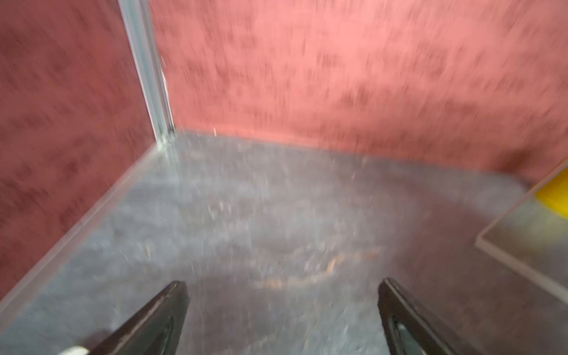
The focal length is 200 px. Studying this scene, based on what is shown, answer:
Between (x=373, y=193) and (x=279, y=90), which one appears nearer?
(x=373, y=193)

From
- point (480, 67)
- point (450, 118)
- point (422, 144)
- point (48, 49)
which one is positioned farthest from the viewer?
point (422, 144)

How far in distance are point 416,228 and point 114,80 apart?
55.5 centimetres

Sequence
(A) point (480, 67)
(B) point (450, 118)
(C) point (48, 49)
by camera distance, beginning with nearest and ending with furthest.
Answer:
(C) point (48, 49) < (A) point (480, 67) < (B) point (450, 118)

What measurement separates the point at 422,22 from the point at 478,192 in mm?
356

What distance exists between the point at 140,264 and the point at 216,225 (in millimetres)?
92

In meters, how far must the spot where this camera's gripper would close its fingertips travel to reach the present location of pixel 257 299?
0.146

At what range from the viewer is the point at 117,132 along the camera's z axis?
1.142 feet

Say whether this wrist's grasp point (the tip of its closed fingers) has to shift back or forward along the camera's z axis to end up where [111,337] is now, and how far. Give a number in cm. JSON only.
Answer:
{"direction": "back", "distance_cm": 3.2}

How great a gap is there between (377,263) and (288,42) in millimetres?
387

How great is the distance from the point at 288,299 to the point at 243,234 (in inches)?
3.86

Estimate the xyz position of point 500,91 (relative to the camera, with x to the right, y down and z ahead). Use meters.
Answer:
(0.462, -0.168, 0.421)

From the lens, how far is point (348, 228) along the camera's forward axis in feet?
1.020

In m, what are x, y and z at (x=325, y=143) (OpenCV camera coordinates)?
(0.111, -0.077, 0.508)

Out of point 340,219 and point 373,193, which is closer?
point 340,219

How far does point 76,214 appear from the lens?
0.905 ft

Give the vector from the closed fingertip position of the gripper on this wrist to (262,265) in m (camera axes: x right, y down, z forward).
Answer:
(-0.024, 0.054, 0.153)

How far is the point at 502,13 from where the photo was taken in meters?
0.346

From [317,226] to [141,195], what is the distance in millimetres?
272

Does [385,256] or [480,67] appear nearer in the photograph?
[385,256]

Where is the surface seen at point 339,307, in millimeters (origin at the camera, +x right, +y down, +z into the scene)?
(65, 138, 223)

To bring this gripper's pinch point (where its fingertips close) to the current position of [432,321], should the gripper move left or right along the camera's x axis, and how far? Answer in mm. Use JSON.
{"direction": "right", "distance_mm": 50}

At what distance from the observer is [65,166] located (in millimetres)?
269

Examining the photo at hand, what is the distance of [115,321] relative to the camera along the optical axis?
0.187 m

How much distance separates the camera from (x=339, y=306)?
0.224 meters

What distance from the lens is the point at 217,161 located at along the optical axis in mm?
391

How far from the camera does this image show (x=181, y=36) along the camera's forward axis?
1.260 feet
